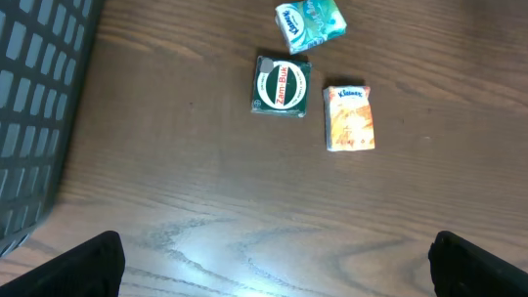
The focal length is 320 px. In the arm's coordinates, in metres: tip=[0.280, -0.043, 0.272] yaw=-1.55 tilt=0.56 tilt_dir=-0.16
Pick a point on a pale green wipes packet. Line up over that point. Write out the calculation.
Pale green wipes packet: pixel (309, 20)
Where the gripper would land: (246, 189)
Gap right in the picture ≈ 0.065 m
Gap up in the picture ≈ 0.192 m
Picture right, in the arm's axes = (cos(yaw), sin(yaw)) = (cos(-1.55), sin(-1.55)) = (0.021, -1.000)
Picture up, in the arm's axes = (-sin(yaw), cos(yaw)) = (1.000, 0.021)
Move = gap right × picture right + gap up × picture up = 0.065 × (0.021, -1.000) + 0.192 × (1.000, 0.021) = (0.193, -0.061) m
Target = tip + move = (0.280, -0.043) + (0.193, -0.061) = (0.473, -0.104) m
Length of the move = √(0.193² + (-0.061)²) = 0.202 m
Lined up before moving (within 0.02 m)? 0.202 ≥ 0.02, so no
